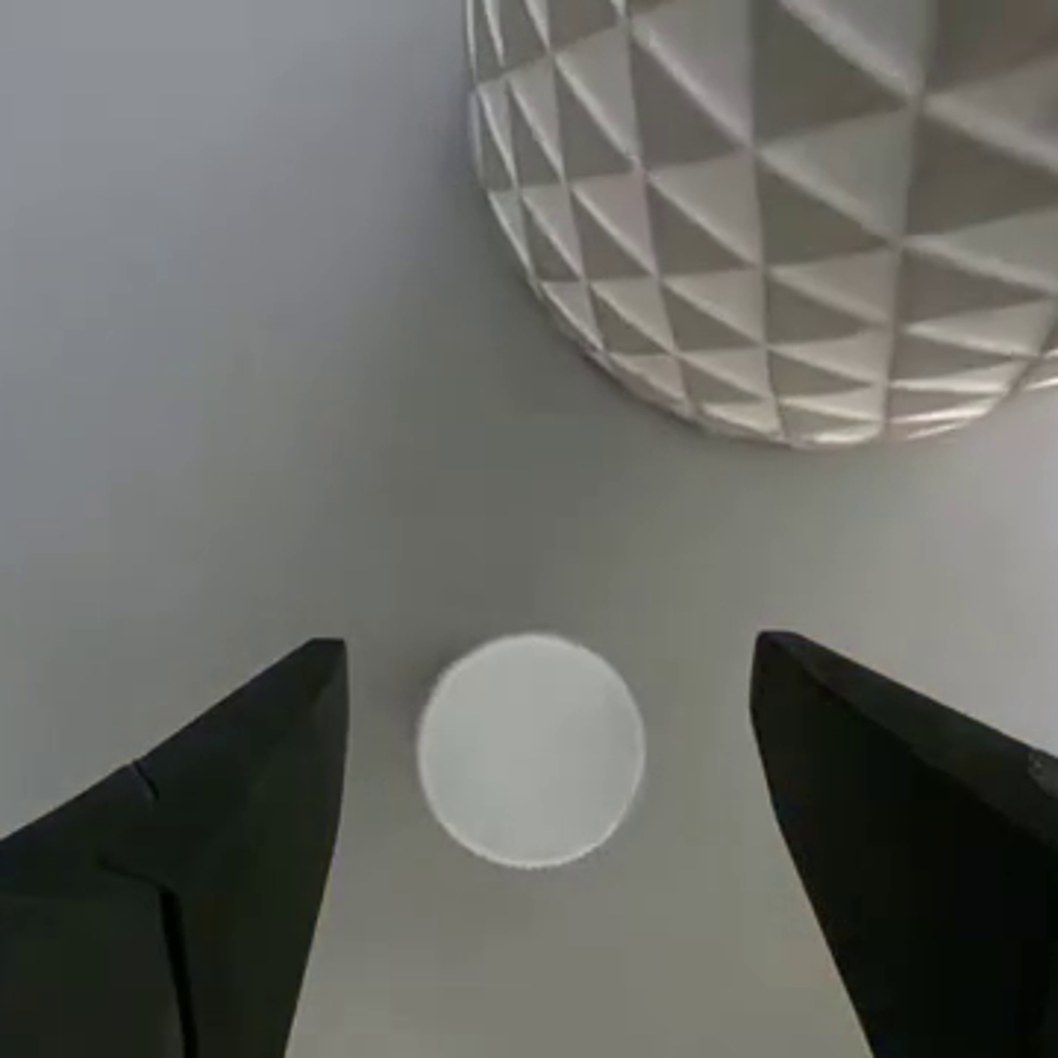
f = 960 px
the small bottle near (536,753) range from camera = 11.5 centimetres
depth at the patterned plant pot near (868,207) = 9.4 centimetres
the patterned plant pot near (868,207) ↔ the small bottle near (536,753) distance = 7.0 centimetres
